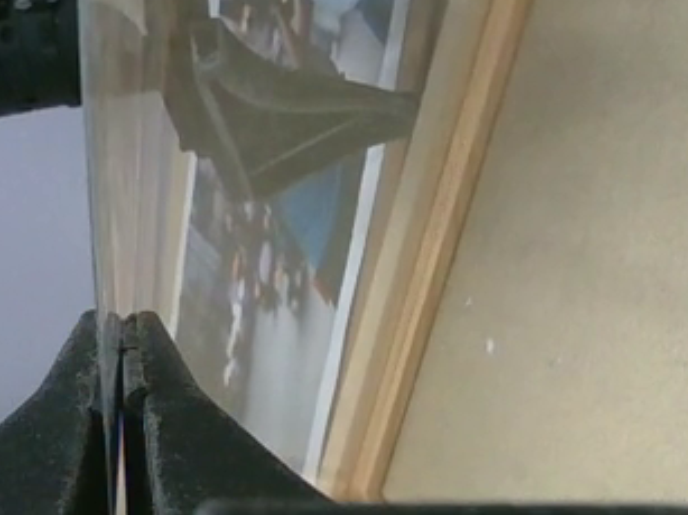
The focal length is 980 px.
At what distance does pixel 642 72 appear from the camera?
0.308 m

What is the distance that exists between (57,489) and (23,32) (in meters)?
0.305

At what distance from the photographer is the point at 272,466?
0.086 metres

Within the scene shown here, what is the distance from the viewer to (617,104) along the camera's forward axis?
0.316 metres

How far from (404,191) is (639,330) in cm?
12.7

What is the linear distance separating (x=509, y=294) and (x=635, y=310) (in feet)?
0.205

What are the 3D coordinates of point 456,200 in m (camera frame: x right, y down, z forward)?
(0.040, -0.022, 0.390)

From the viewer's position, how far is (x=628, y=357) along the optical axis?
1.017 ft

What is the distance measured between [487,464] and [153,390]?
28.3cm

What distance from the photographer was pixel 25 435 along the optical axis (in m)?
0.090

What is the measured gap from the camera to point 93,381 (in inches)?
4.24

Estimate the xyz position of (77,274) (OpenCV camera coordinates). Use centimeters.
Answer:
(-23.3, 1.5, 82.7)

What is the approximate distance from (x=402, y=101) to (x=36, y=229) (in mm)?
501

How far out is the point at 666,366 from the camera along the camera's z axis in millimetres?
297

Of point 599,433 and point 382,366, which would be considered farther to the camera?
point 382,366

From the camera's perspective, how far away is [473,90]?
381mm

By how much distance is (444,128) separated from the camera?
1.287 feet

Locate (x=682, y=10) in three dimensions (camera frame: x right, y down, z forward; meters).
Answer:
(0.091, -0.069, 0.294)

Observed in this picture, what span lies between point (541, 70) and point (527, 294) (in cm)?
7.6
